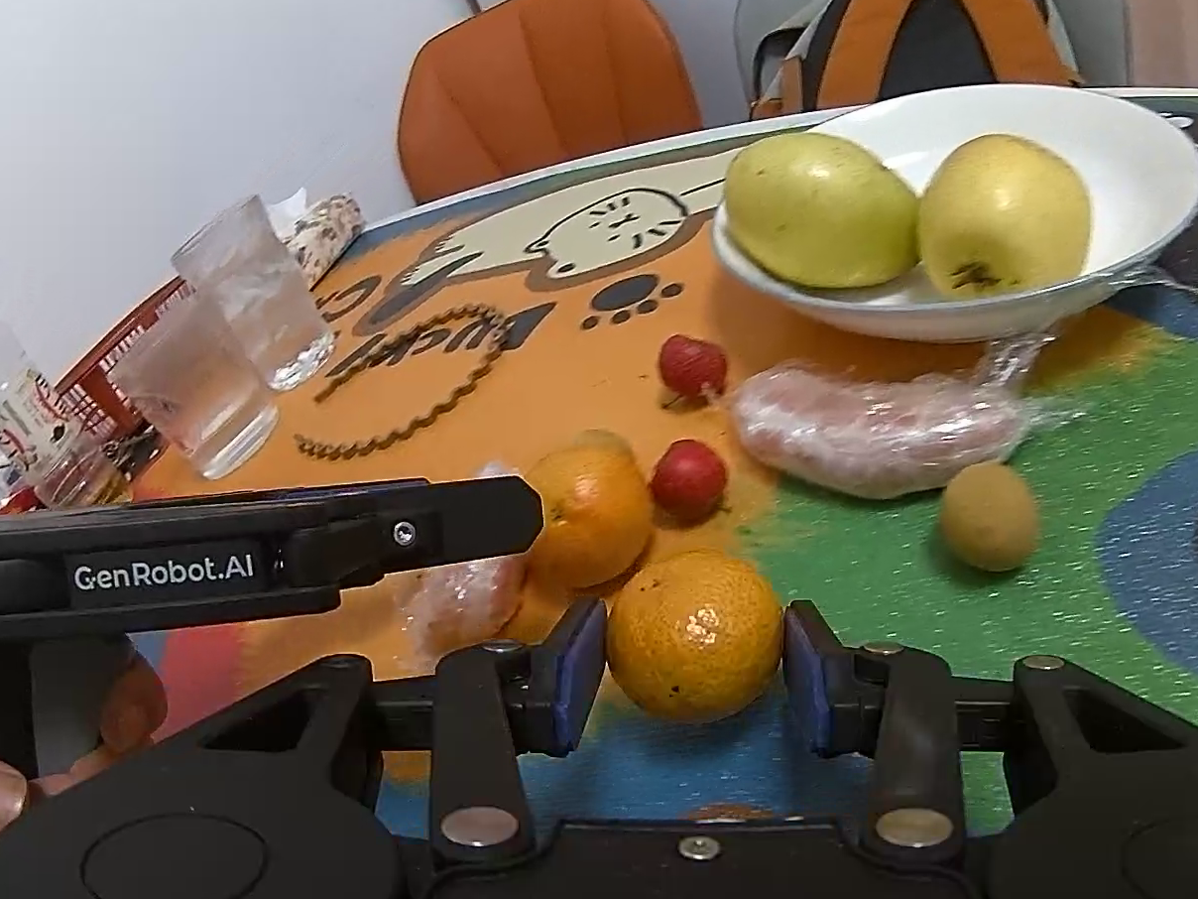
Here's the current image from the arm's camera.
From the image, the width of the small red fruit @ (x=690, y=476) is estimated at 0.022m.
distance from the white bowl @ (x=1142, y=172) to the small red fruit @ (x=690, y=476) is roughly 0.224m
